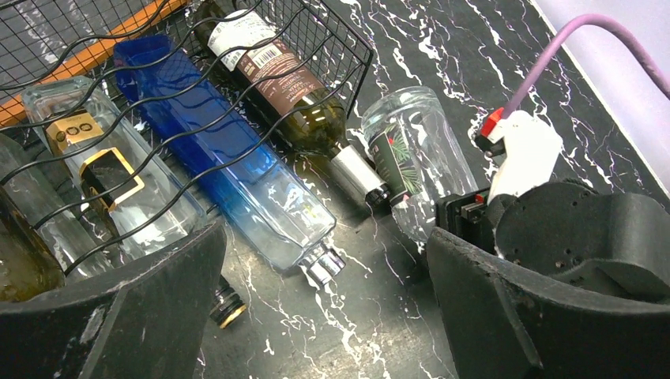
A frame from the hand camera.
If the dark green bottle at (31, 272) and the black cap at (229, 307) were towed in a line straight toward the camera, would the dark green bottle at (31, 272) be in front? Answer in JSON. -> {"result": "yes"}
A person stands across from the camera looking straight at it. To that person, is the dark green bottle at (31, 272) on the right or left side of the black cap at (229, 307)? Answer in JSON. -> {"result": "right"}
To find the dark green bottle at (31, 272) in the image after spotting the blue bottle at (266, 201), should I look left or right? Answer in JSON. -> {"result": "left"}
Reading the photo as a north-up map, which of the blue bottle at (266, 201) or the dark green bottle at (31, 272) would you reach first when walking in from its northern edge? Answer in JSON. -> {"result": "the blue bottle"}
